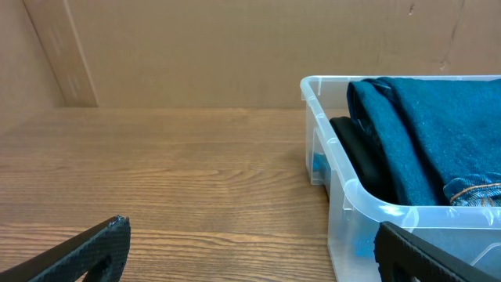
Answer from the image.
- the blue garment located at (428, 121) fingertip range (mm): 246
- finger-to-container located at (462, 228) gap (mm): 135
